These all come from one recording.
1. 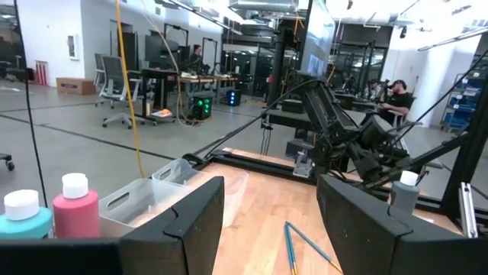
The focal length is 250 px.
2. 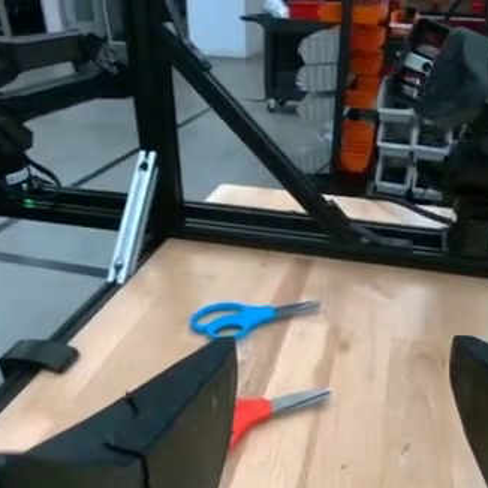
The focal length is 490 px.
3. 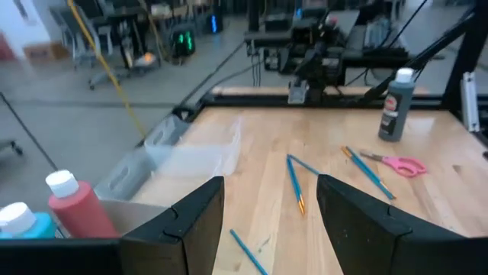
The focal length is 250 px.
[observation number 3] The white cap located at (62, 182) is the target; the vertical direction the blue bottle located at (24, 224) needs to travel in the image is up.
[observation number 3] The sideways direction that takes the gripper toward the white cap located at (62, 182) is left.
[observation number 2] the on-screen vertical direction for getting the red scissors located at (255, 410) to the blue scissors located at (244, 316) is up
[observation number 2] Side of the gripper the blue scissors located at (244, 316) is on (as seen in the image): left
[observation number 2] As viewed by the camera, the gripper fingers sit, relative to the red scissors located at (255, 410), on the right.
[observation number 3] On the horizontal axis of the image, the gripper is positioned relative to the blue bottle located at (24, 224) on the right.
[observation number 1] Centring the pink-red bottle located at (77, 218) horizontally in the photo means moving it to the right.
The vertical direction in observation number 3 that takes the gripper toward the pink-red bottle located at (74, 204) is down.
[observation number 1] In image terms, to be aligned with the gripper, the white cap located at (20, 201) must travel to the right.
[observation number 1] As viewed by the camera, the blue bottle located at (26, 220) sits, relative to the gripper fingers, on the left.
